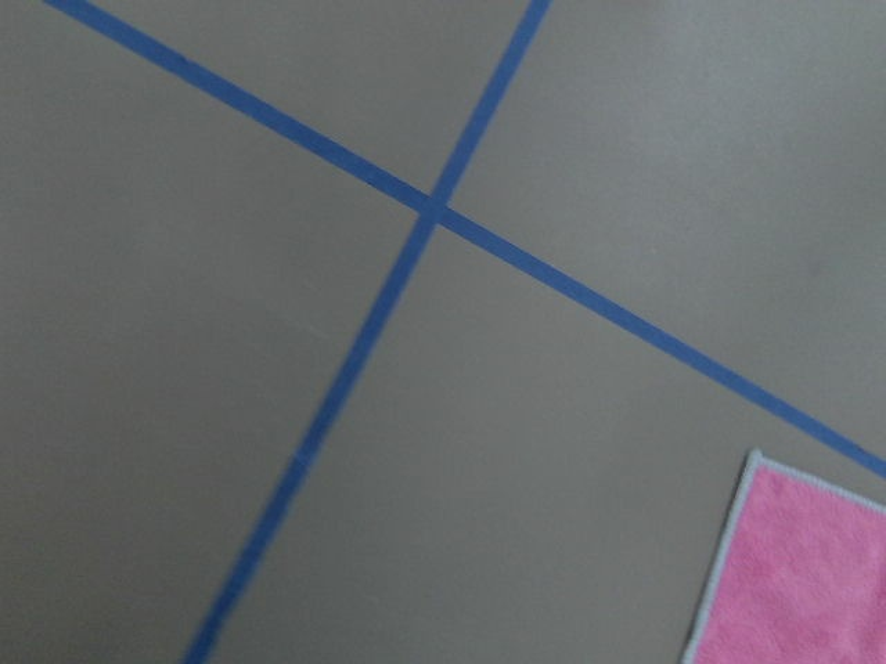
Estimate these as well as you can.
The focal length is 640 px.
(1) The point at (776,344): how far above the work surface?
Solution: It's 0.0 cm up.
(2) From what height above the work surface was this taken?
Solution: It's 31.5 cm up.
